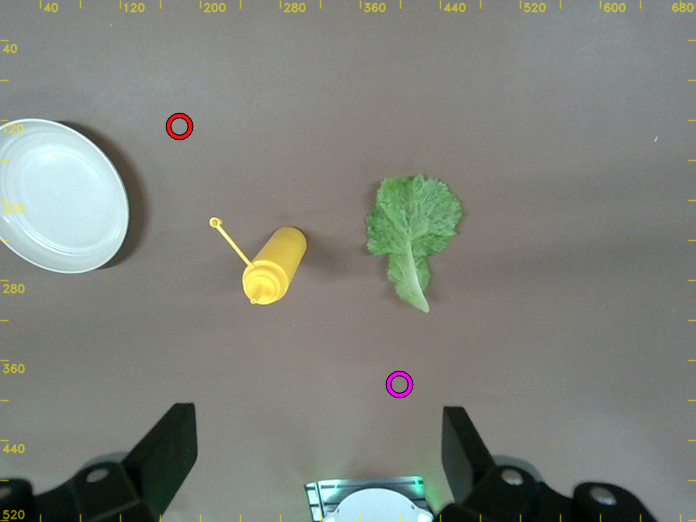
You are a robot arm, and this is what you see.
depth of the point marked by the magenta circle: 626 mm
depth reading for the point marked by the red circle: 518 mm
